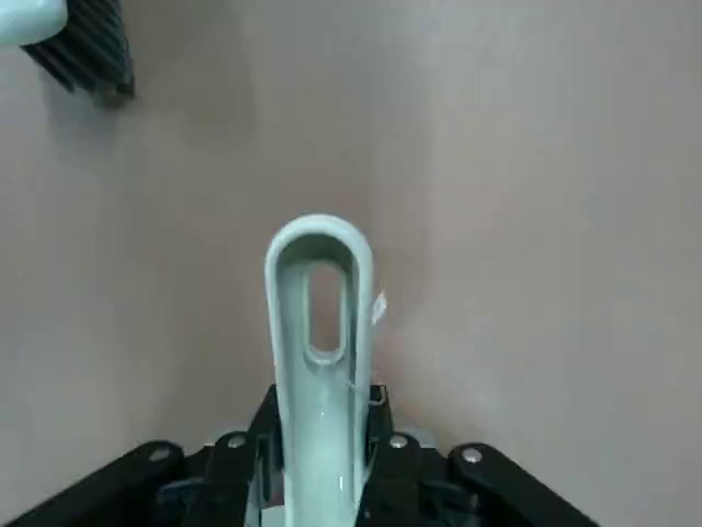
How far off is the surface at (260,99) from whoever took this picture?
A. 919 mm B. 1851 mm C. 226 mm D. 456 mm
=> C
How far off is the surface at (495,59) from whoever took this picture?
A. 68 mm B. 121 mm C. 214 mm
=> C
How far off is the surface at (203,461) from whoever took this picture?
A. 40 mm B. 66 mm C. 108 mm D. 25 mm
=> C
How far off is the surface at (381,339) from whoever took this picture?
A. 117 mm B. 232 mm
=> B
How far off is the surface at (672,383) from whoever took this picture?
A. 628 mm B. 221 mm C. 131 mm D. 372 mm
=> B
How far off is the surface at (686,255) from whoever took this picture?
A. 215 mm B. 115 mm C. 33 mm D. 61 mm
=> A
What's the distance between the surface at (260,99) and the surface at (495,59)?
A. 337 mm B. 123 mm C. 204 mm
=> B
